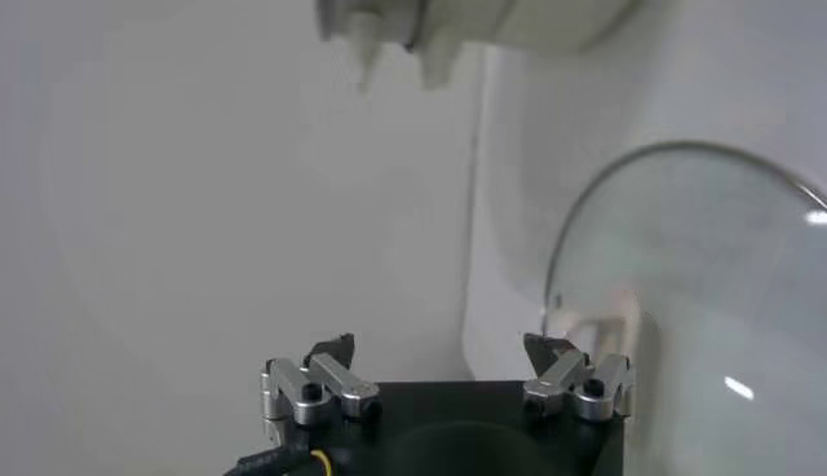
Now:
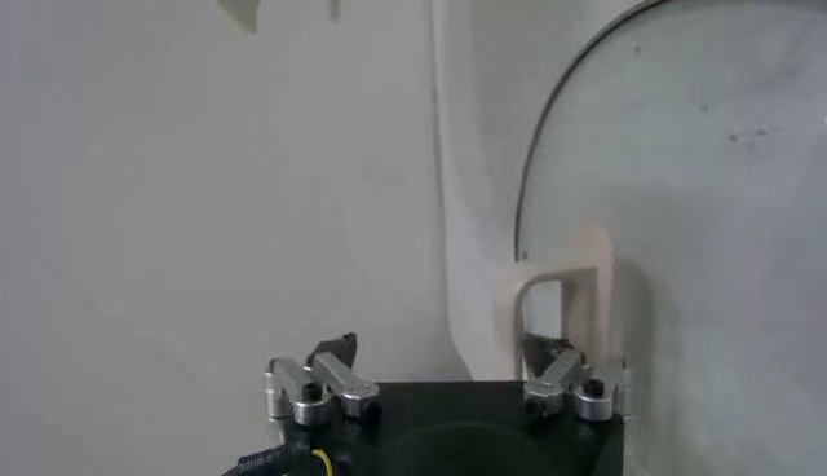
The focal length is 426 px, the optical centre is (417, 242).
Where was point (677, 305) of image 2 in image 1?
[681, 356]
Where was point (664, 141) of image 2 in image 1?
[682, 240]
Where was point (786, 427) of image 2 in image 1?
[747, 445]
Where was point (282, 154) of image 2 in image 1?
[335, 179]
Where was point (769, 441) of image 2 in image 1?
[736, 454]
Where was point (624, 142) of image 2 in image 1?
[652, 233]
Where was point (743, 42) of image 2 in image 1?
[742, 192]
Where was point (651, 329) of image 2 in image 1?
[659, 370]
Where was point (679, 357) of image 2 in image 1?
[678, 393]
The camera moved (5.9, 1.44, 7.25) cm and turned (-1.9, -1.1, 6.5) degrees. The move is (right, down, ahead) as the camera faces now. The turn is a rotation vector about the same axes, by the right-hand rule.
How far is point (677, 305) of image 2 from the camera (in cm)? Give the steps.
Same point in image 1: (681, 356)
Lens distortion: small
With the camera's turn undone = (681, 356) rotated by (1.9, 1.1, -6.5) degrees = (701, 311)
Disparity in x = 701 - 677 = 24 px
Pixels from centre = 701 - 417 = 284 px
Depth = (focal length * move right - pixels from centre * move ahead) / disparity = (426 * 5.9 - 284 * 7.25) / 24 = (2513.4 - 2059) / 24 = 454.4 / 24 = 18.9 cm
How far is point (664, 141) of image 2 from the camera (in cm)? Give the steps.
Same point in image 1: (682, 240)
Lens distortion: small
With the camera's turn undone = (682, 240) rotated by (1.9, 1.1, -6.5) degrees = (691, 195)
Disparity in y = 195 - 141 = 54 px
Pixels from centre = 195 - 242 = -47 px
Depth = (focal length * move down - pixels from centre * move ahead) / disparity = (426 * 1.44 - (-47) * 7.25) / 54 = (613.44 - (-340.75)) / 54 = 954.19 / 54 = 17.7 cm
